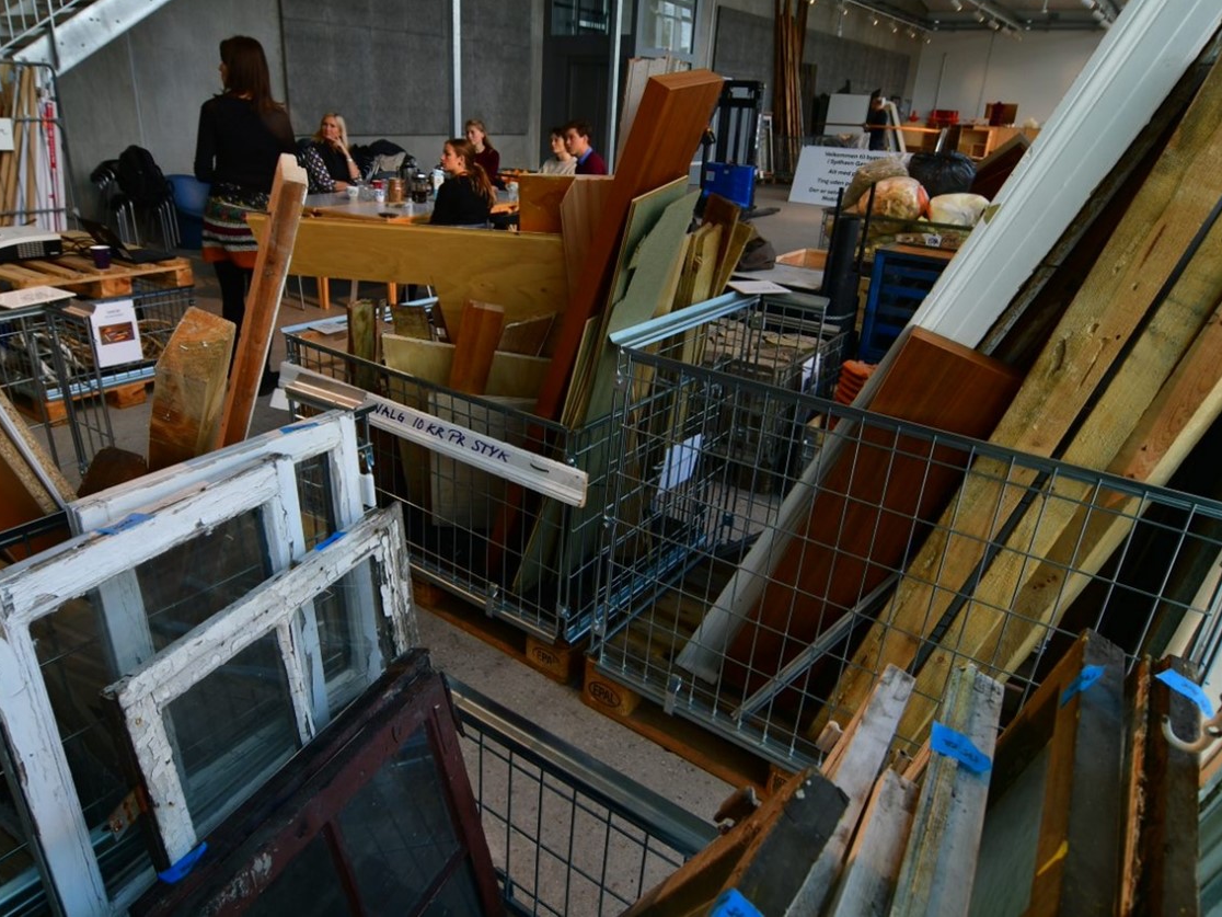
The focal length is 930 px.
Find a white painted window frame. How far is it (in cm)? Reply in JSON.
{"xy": [295, 653], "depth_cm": 124.9}
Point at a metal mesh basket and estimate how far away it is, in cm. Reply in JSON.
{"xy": [849, 535], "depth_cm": 177.6}
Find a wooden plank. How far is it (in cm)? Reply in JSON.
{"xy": [1082, 345], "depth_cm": 149.9}
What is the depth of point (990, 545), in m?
1.56
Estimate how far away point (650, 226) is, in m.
1.98
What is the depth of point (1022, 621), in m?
1.65
